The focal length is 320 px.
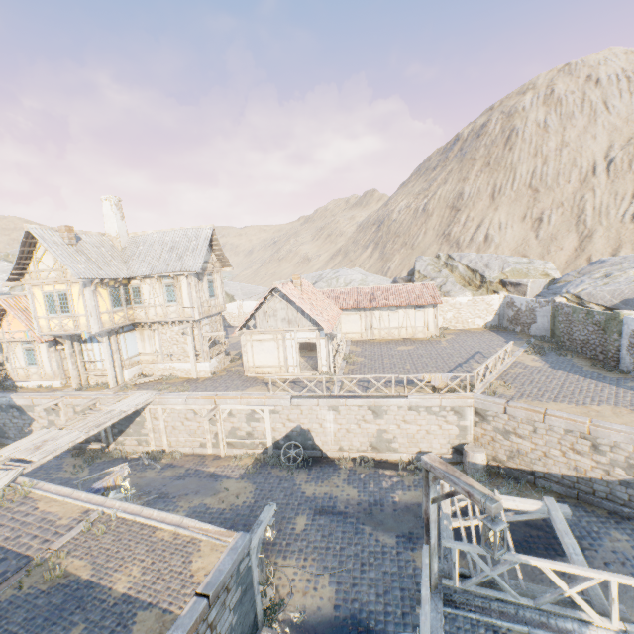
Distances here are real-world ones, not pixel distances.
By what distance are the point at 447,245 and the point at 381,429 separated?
49.1m

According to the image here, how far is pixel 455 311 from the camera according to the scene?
29875 millimetres

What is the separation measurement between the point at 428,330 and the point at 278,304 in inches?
570

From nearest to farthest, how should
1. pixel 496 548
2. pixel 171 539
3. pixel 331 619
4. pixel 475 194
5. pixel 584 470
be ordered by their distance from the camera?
pixel 496 548, pixel 171 539, pixel 331 619, pixel 584 470, pixel 475 194

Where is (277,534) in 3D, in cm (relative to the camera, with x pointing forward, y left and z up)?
(1225, 151, -840)

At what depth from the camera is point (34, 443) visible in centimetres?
1350

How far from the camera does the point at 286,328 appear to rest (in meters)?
19.8

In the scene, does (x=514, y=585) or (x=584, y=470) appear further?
(x=584, y=470)

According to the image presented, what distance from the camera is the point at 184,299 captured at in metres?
20.2

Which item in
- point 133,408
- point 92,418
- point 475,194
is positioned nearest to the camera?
point 92,418

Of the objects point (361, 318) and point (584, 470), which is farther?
point (361, 318)

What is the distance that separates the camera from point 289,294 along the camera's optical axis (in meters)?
18.8

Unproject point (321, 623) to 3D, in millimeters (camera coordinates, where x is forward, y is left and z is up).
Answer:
(9086, -128, -8788)

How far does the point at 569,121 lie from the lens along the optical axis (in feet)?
200

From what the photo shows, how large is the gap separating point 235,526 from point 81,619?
22.3 feet

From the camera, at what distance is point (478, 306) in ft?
96.7

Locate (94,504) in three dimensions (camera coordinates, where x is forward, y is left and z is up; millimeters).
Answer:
(9750, 6840, -5774)

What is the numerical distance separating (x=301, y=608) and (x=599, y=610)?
7.49m

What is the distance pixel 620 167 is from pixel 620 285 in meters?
42.0

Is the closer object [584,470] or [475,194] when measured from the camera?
[584,470]

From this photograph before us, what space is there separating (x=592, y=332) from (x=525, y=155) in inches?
2247

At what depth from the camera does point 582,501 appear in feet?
41.8

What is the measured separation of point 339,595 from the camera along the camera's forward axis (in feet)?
32.2
